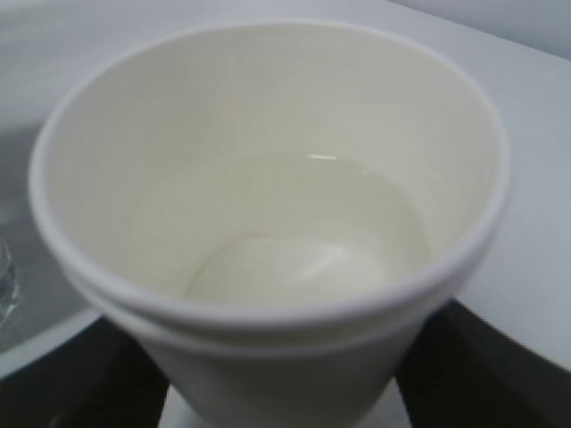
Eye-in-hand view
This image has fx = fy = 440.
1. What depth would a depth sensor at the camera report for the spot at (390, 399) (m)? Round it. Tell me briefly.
About 0.14 m.
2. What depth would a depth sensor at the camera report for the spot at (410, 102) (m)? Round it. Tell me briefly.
About 0.09 m.
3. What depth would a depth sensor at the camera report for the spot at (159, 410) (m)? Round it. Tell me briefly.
About 0.10 m.
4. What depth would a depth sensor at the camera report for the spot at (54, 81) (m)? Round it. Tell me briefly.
About 0.32 m.
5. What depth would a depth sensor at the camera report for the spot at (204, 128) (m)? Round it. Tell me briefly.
About 0.11 m.
